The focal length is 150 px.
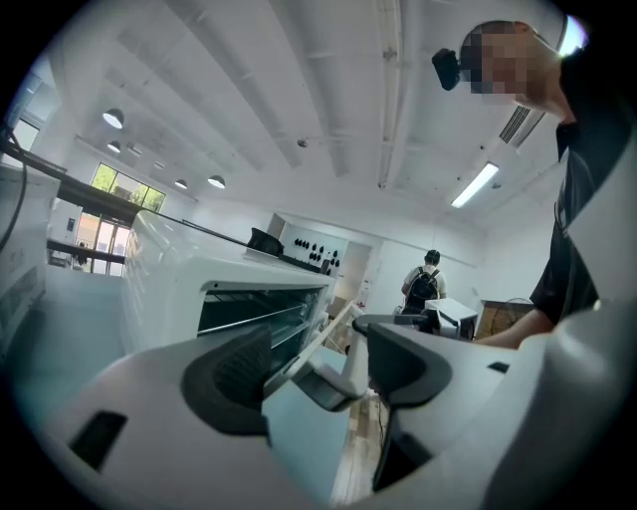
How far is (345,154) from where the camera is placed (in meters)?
3.081

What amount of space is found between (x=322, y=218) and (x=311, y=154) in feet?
5.594

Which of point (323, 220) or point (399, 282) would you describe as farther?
point (323, 220)

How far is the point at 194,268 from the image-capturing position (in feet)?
0.242

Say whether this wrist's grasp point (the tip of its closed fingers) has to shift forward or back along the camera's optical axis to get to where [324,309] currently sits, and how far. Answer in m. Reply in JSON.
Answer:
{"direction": "forward", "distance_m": 0.293}

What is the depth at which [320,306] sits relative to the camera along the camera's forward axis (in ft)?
1.251

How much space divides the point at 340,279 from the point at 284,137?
4642mm

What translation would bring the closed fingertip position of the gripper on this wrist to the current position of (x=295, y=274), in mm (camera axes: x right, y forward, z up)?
(-39, 82, 26)

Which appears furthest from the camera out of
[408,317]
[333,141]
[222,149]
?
[222,149]

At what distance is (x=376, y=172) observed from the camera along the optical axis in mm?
3256

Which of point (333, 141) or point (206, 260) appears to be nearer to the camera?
point (206, 260)

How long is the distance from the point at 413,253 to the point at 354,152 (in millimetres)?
2647

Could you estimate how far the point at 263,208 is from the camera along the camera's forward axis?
439.8 cm

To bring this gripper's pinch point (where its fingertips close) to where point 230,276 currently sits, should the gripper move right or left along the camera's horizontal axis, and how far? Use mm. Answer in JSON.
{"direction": "left", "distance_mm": 72}

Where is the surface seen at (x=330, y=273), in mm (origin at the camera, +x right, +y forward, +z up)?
(438, 5450, -730)

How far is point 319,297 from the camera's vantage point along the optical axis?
0.375 metres

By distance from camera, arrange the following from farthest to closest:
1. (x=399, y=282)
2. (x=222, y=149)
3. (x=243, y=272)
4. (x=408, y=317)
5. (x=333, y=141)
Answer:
(x=222, y=149)
(x=399, y=282)
(x=333, y=141)
(x=408, y=317)
(x=243, y=272)

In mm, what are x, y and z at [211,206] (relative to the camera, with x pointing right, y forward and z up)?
(-4355, 5174, 1905)

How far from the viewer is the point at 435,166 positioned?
7.251 ft

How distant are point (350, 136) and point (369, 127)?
1.486 feet

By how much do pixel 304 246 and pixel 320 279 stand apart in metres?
5.606

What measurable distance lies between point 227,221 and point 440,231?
20.966ft

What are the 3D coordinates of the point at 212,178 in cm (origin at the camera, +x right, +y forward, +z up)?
(-283.2, 325.3, 199.4)

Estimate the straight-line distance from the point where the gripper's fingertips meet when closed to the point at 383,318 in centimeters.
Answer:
10.9

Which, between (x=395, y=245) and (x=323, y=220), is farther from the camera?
(x=323, y=220)

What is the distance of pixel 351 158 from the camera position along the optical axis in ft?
10.323

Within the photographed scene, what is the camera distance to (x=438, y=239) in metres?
2.907
